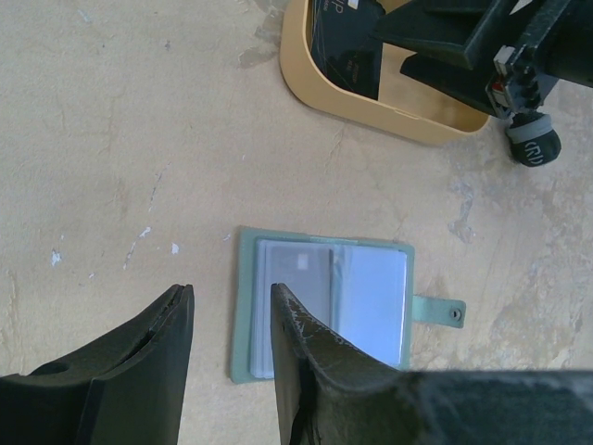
- On which side, left or right, of the fingers is the small black knob? Format: JSON
- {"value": "right"}
- Along the approach vector, what's the offset from the TCP to the small black knob, in mm? Roughly is fine. Format: JSON
- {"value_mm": 231}
